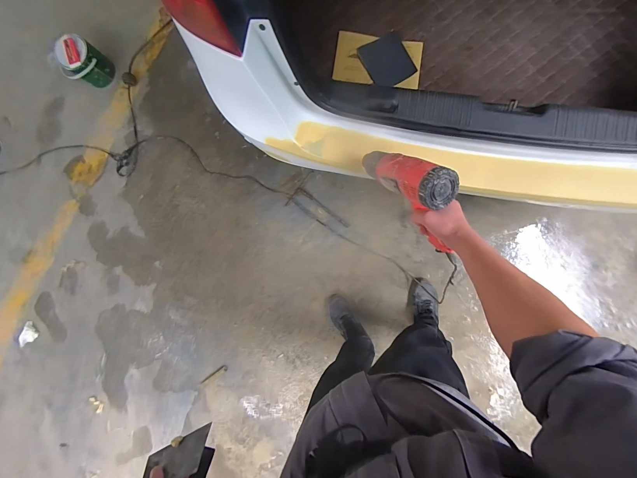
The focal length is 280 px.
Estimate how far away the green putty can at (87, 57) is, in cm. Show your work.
Edges: (54, 42), (109, 84)
Actual size ≈ 32.0 cm
Size in pixels = √((109 - 54)² + (84 - 42)²) = 69 px
Depth = focal length · actual size / size in pixels = 280 · 32.0 / 69 = 129.9 cm
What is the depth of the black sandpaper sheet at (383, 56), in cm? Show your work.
Edges: (375, 40), (399, 83)
Actual size ≈ 13.4 cm
Size in pixels = √((399 - 375)² + (83 - 40)²) = 49 px
Depth = focal length · actual size / size in pixels = 280 · 13.4 / 49 = 76.6 cm
